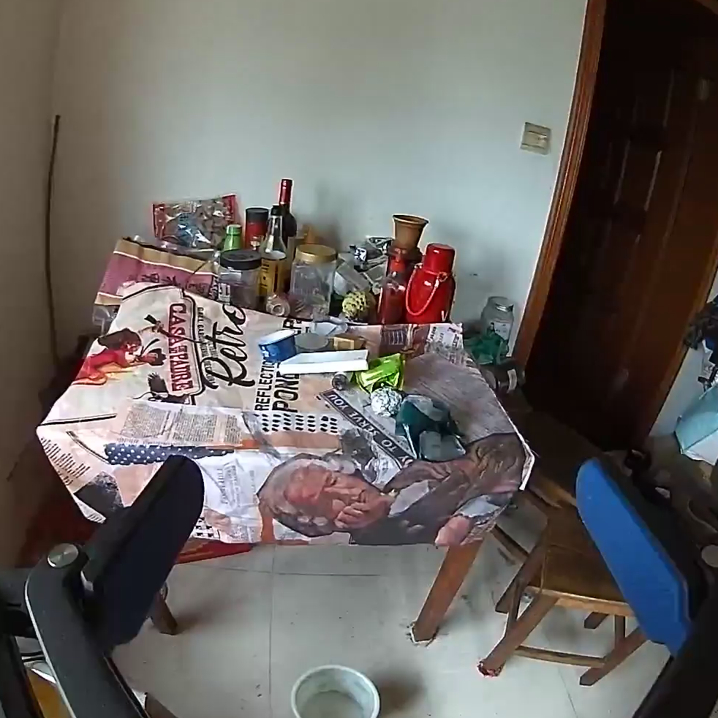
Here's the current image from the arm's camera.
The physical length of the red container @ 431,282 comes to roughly 171 mm.
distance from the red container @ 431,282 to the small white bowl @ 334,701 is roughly 1018 mm
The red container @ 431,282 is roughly 103 mm across.
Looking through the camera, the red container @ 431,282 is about 966 mm away.
